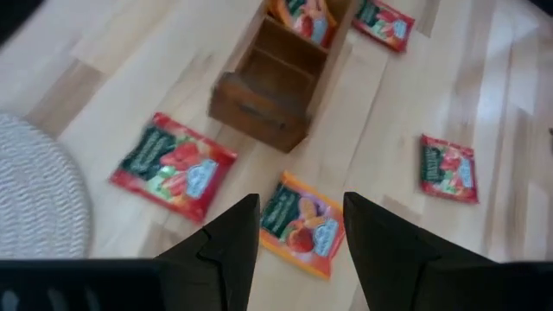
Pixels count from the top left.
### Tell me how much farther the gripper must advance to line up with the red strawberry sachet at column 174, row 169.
Around 4.1 inches to go.

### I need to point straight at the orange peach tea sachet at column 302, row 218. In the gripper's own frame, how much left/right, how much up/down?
Go 0.4 inches right and 2.9 inches down.

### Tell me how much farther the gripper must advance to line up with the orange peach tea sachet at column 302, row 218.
Around 4.3 inches to go.

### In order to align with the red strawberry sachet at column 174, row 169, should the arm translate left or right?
Left, as far as I can tell.

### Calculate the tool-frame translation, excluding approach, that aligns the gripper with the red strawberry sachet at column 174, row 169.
Go 3.6 inches left and 1.1 inches down.

